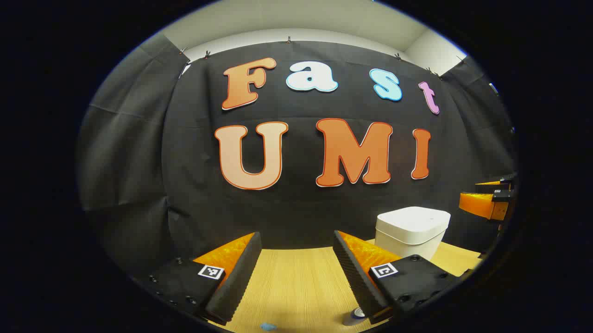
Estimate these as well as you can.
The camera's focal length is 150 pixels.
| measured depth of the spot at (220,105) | 633 mm |
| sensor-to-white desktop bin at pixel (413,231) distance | 246 mm |
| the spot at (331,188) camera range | 656 mm |
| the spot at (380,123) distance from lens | 598 mm |
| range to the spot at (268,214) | 665 mm |
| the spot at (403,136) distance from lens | 623 mm |
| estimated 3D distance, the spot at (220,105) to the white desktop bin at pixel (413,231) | 957 mm |
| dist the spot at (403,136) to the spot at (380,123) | 178 mm |
